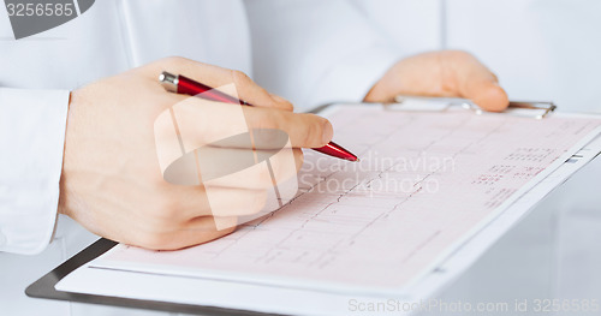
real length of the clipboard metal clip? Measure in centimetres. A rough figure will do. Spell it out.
twelve centimetres
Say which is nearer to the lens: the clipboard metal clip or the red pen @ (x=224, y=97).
the red pen
